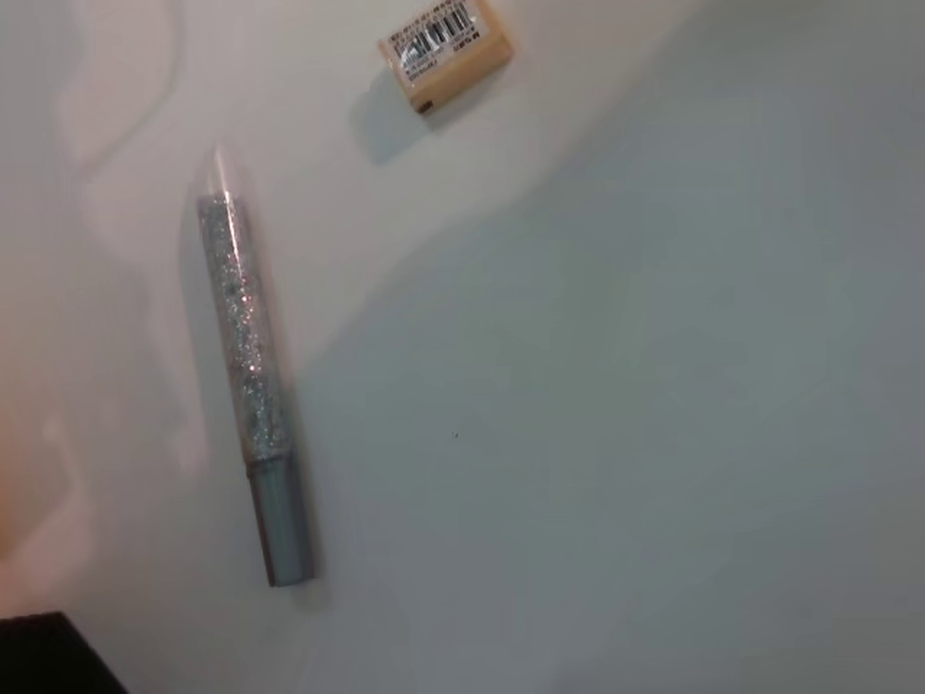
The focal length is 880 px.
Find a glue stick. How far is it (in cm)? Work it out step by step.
Pixel: (257, 389)
Opposite edges: (228, 373), (277, 364)
Span in pixels = √((277 − 228)² + (373 − 364)²) = 50 px
Physical span ≈ 1.4 cm
Depth = focal length × physical span ÷ span in pixels = 880 × 1.4 ÷ 50 = 24.6 cm
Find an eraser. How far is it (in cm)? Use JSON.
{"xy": [445, 51], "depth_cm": 24.0}
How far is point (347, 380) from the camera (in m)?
0.24
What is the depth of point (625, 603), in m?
0.21
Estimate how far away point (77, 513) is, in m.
0.27
